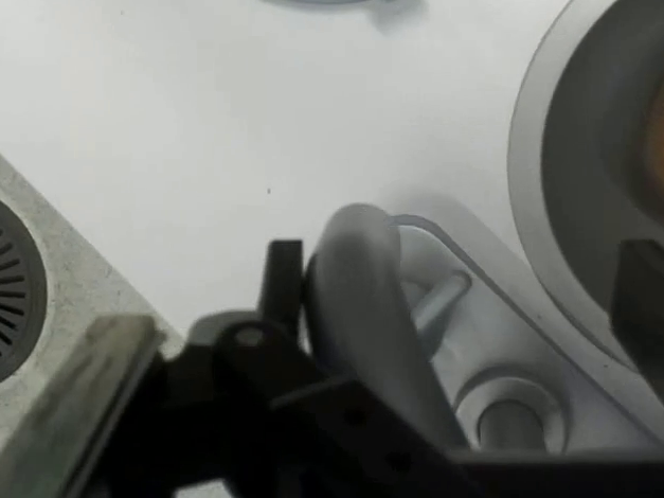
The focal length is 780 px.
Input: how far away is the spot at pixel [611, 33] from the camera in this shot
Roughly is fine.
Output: 27 cm.
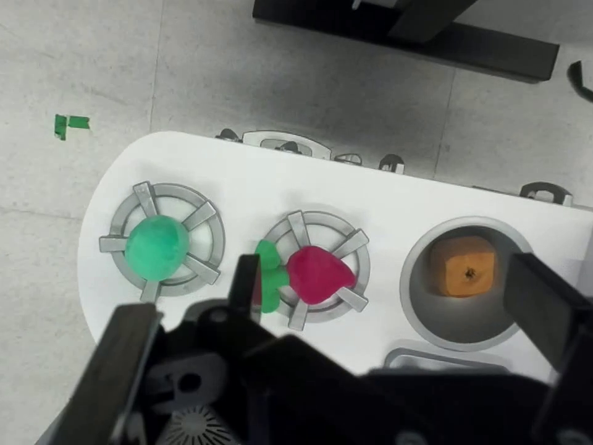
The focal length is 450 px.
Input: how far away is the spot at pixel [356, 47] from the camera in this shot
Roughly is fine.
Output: 98 cm.
